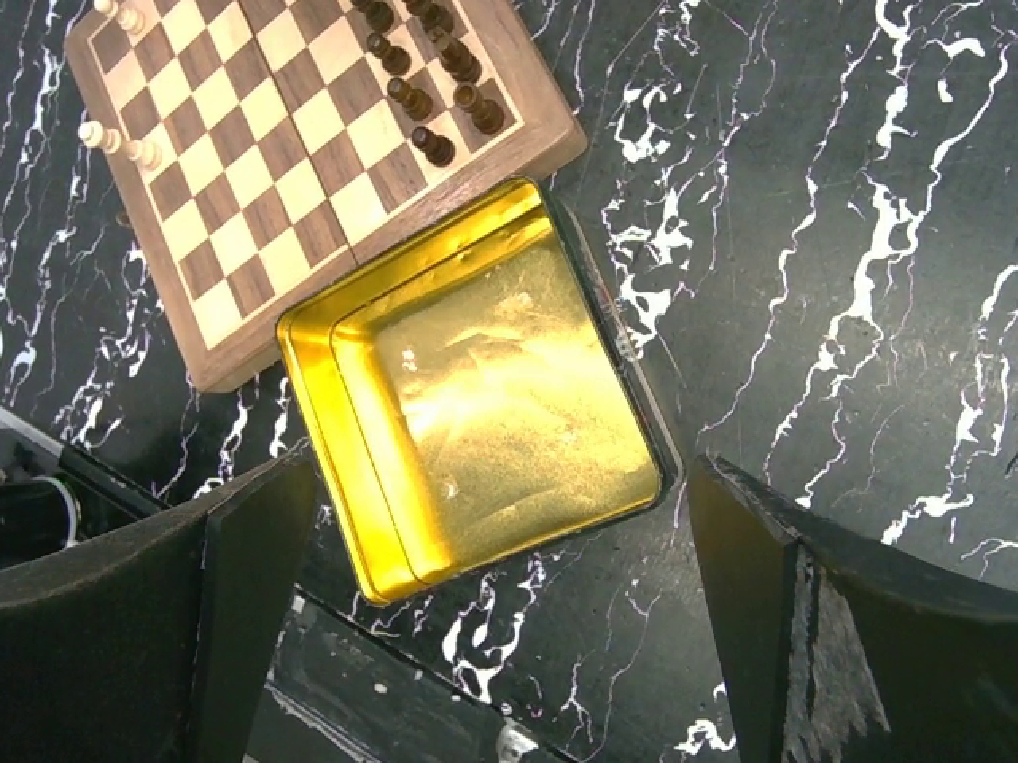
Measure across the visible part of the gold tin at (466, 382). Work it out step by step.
True size ~ 17.8 cm
Edge pixels: (412, 238), (527, 546)
Apparent size = sqrt((527 - 412)**2 + (546 - 238)**2) = 329 px
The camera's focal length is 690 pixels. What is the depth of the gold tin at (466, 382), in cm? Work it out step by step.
Depth = focal length * true size / apparent size = 690 * 17.8 / 329 = 37.3 cm
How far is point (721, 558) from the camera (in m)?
0.125
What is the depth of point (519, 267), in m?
0.381
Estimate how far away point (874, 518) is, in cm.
31.9
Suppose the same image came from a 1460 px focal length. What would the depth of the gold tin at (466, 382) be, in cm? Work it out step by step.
Depth = focal length * true size / apparent size = 1460 * 17.8 / 329 = 79.0 cm
